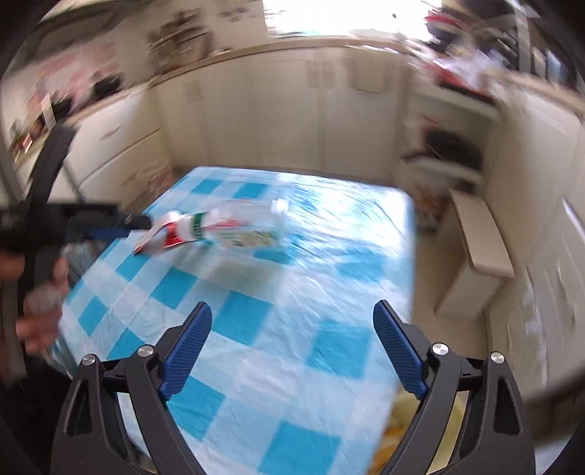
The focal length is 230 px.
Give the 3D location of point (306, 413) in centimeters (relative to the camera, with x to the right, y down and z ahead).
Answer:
(1.1, 14.2, 15.1)

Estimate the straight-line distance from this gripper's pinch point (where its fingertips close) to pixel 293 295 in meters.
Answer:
0.119

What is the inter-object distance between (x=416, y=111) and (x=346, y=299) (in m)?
0.919

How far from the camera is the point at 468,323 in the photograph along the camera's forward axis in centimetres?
56.4

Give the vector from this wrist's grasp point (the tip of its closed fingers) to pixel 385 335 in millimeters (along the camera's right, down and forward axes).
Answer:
(43, 6, -35)

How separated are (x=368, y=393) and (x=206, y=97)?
1.390 m

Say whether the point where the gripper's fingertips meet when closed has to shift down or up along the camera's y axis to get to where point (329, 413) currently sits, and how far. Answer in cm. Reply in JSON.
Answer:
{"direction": "down", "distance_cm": 10.6}

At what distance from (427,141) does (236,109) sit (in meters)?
0.949

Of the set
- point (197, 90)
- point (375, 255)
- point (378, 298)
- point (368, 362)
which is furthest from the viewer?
point (197, 90)

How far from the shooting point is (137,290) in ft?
0.847

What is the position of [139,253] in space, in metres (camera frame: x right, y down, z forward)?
(-0.255, 0.015, 0.310)

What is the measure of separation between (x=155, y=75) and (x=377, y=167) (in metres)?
1.708

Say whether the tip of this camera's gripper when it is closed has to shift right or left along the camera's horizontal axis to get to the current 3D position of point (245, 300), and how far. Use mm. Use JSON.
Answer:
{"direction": "left", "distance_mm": 55}

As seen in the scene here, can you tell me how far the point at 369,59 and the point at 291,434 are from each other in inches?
38.49

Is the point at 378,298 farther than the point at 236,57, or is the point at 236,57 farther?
the point at 236,57

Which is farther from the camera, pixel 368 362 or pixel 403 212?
pixel 403 212

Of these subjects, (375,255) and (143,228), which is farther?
(375,255)

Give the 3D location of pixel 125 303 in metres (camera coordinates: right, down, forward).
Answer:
(-0.235, 0.081, 0.242)

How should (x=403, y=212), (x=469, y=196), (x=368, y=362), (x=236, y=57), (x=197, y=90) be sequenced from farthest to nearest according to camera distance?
1. (x=197, y=90)
2. (x=236, y=57)
3. (x=469, y=196)
4. (x=403, y=212)
5. (x=368, y=362)

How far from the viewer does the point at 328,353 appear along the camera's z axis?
0.193 metres

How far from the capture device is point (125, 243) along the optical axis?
1.083ft

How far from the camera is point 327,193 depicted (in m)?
0.382

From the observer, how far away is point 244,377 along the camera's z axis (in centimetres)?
18.0

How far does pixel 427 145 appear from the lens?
70.9 centimetres

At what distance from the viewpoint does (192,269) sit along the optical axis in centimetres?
28.3

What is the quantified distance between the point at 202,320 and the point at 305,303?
0.500ft

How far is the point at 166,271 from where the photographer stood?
0.924ft
